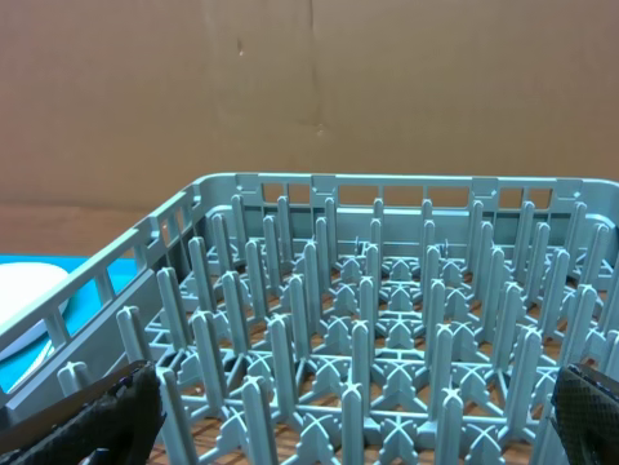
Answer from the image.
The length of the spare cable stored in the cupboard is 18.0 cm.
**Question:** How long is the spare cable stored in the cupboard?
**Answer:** The spare cable is 18.0 cm long.

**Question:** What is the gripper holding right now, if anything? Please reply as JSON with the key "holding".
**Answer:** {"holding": null}

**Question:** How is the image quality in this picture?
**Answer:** Evenly lit but slightly soft.

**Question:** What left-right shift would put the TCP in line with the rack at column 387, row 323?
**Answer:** Roughly 0.025 m to the right.

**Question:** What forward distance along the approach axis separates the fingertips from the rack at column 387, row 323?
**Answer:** 0.235 m more.

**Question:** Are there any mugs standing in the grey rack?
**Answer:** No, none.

